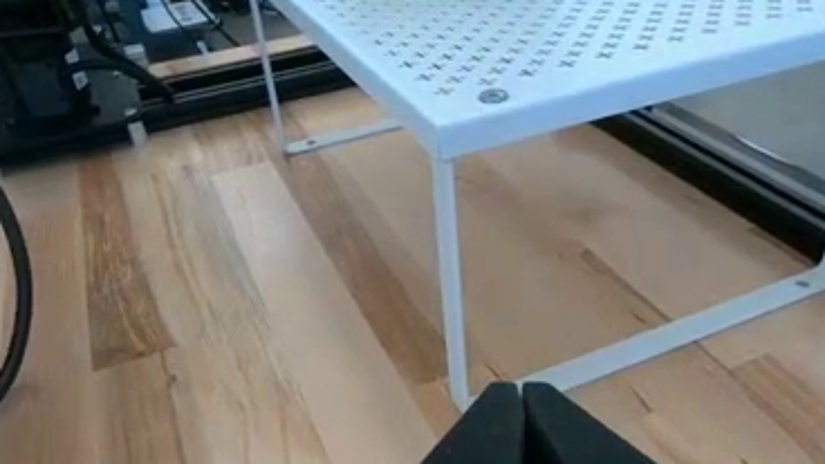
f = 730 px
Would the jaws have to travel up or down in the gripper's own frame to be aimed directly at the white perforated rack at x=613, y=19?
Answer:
Up.
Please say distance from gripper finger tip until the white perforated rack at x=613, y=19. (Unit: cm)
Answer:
23.8 centimeters.
